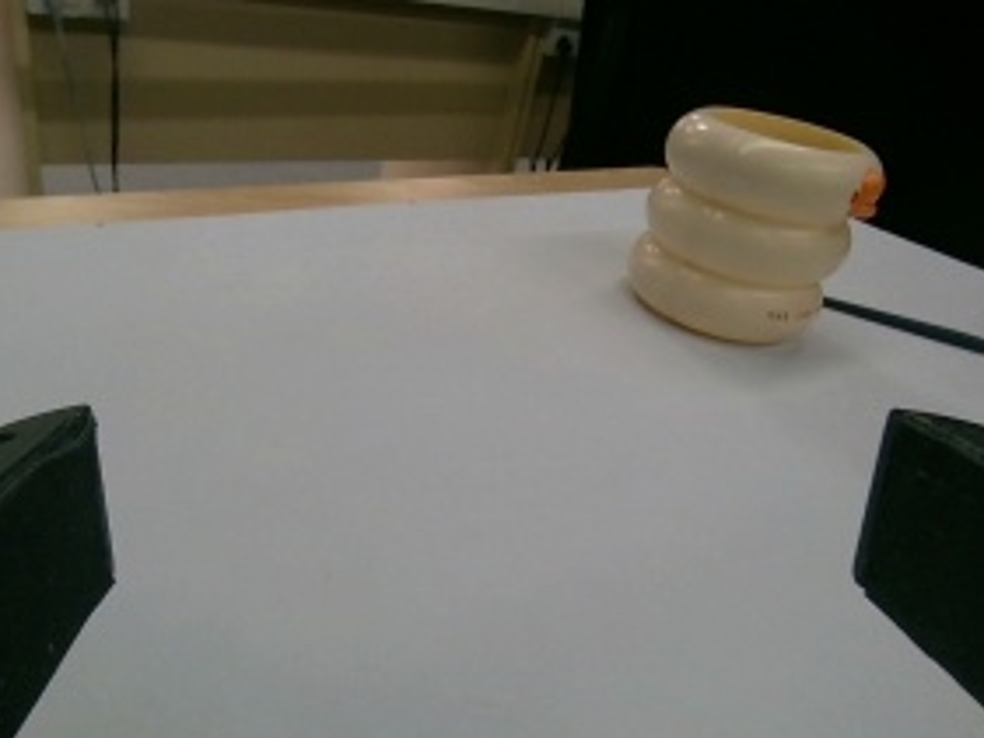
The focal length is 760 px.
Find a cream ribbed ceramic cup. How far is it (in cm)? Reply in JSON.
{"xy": [761, 197], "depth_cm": 35.1}
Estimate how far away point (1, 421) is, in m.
0.250
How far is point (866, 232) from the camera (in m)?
0.601
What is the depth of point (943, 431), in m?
0.083
